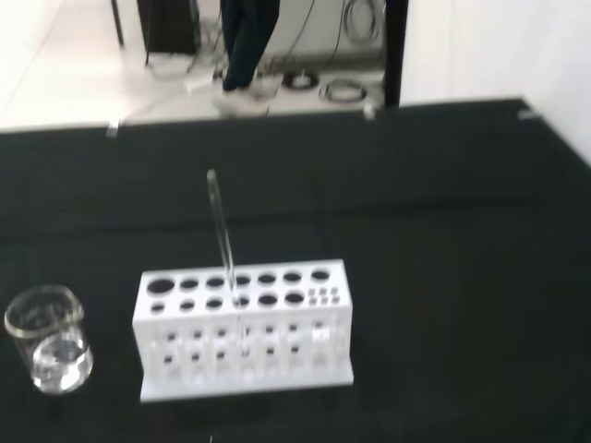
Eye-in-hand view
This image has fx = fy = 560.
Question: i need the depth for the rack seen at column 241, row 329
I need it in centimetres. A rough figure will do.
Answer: ~60 cm

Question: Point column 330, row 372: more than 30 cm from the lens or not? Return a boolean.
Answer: true

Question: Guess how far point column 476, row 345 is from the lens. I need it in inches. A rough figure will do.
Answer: ~26 in

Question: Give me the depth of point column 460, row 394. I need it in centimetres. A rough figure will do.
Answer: ~61 cm

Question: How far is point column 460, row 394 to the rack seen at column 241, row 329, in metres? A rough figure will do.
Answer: ~0.24 m

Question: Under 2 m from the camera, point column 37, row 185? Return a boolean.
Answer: true

